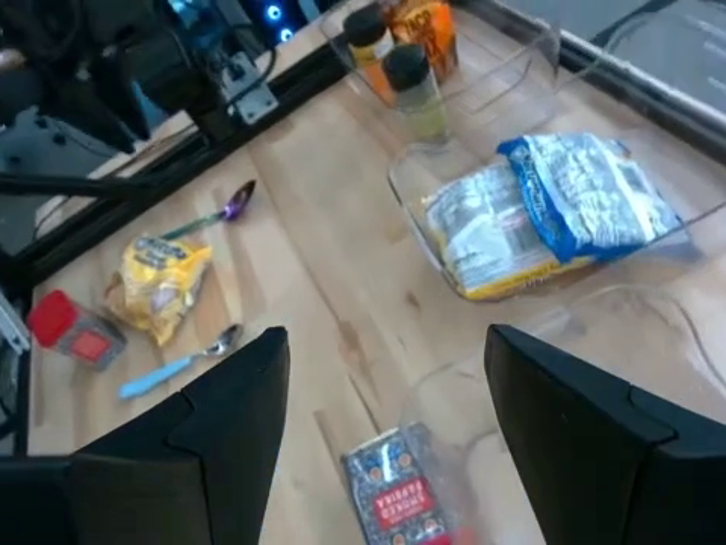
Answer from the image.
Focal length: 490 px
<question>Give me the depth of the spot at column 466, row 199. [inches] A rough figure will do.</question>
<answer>16 in.</answer>
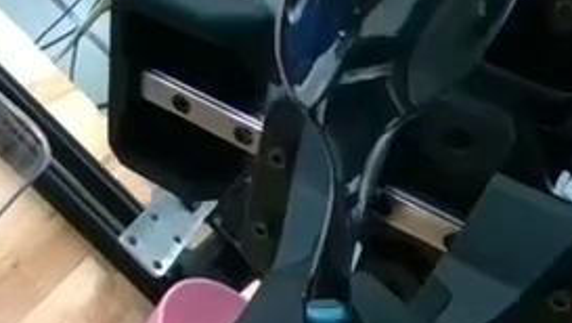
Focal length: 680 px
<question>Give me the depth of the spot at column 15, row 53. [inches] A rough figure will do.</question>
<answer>26 in.</answer>
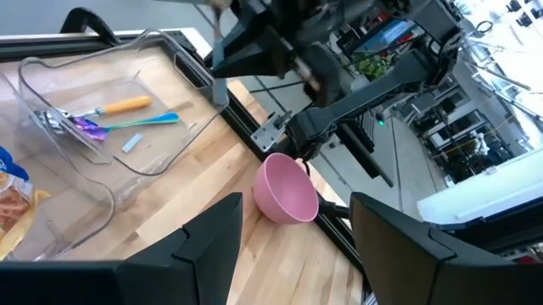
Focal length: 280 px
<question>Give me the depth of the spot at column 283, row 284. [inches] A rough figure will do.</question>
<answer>19 in.</answer>
